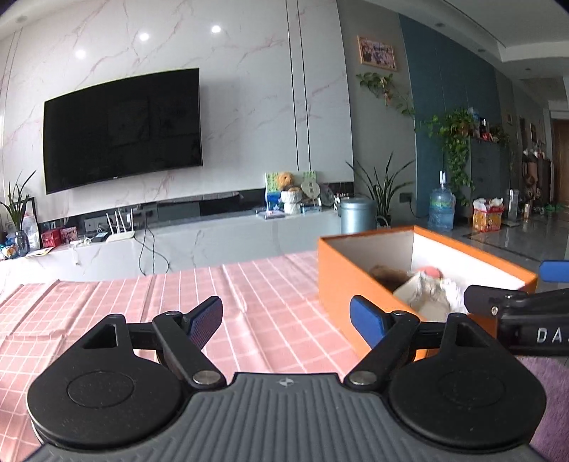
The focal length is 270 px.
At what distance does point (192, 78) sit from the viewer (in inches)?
56.33

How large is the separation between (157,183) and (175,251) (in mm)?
506

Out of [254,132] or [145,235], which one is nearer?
[145,235]

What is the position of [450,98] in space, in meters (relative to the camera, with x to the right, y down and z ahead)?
(1.835, -1.562, 2.246)

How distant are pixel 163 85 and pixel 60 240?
4.405 ft

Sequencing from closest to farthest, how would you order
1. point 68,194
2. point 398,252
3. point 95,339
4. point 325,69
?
point 95,339 < point 398,252 < point 68,194 < point 325,69

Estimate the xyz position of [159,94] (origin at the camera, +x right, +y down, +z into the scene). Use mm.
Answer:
(-820, -931, 1392)

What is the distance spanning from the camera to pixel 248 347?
34.5 centimetres

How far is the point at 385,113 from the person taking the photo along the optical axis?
6.770 feet

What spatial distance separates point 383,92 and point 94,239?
101.47 inches

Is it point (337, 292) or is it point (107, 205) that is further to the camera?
point (107, 205)

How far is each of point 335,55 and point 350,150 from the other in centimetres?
83.8

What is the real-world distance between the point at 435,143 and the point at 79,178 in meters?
3.09

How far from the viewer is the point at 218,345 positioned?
0.35 metres

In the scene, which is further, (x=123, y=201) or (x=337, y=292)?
(x=123, y=201)

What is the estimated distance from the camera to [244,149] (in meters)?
1.77

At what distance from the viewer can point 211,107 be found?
63.77 inches

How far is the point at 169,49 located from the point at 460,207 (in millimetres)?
3009

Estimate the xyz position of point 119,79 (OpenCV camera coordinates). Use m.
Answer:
(-1.102, -1.056, 1.265)

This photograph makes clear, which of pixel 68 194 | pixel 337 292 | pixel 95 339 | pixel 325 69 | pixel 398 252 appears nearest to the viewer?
pixel 95 339

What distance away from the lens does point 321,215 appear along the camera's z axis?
1.80m

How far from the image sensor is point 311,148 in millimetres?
1924

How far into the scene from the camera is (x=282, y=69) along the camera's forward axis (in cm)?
169.4
